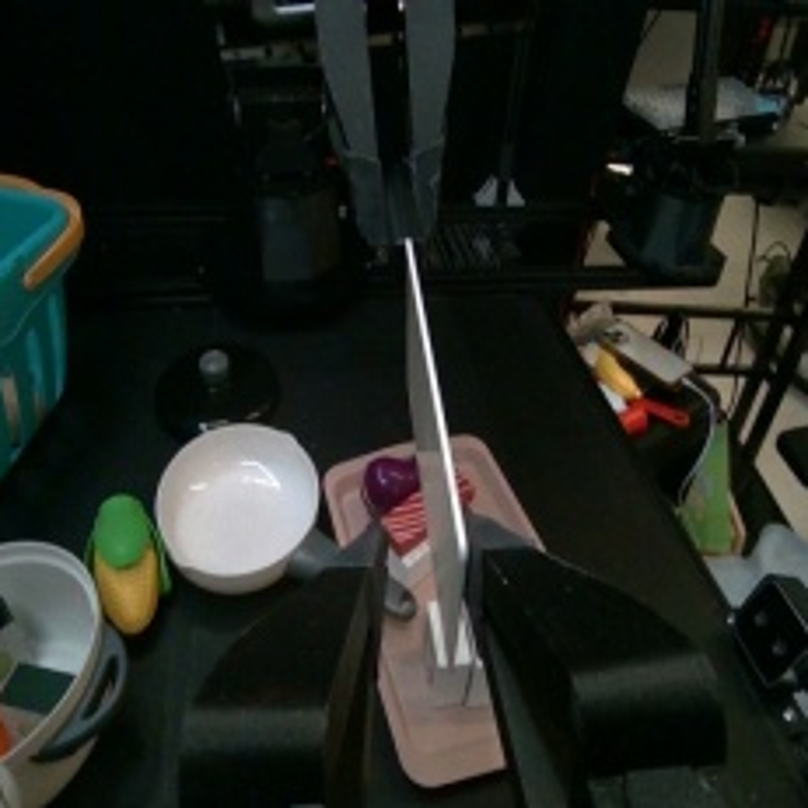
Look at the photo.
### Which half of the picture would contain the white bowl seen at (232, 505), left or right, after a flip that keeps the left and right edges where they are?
left

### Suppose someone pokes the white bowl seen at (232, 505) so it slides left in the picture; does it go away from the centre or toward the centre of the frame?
away from the centre

